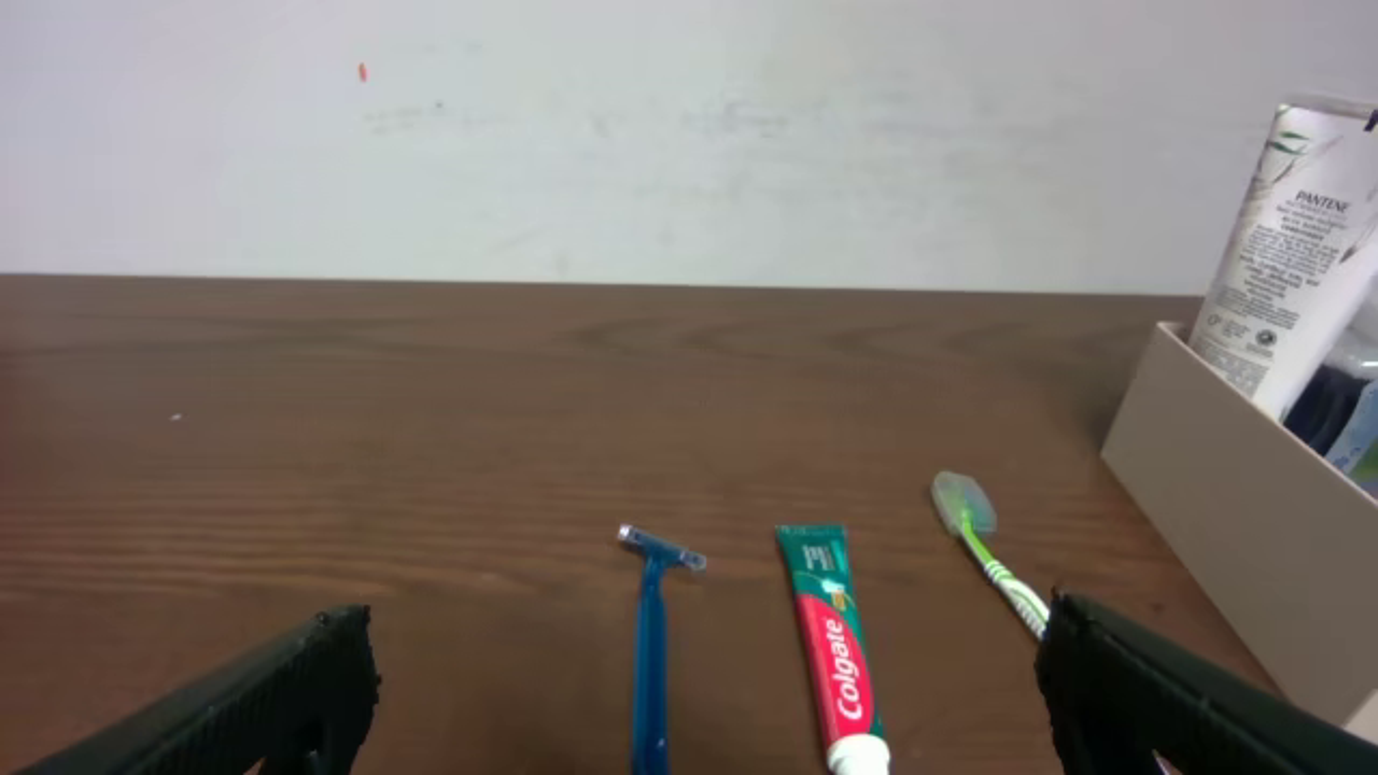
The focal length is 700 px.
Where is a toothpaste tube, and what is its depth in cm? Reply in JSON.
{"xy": [814, 541], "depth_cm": 34.1}
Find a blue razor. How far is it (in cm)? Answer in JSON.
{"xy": [662, 556], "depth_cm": 33.8}
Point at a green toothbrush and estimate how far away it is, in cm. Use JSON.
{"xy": [963, 504], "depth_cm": 36.7}
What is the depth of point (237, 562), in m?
0.324
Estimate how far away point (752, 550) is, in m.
0.348
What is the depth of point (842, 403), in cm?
46.9
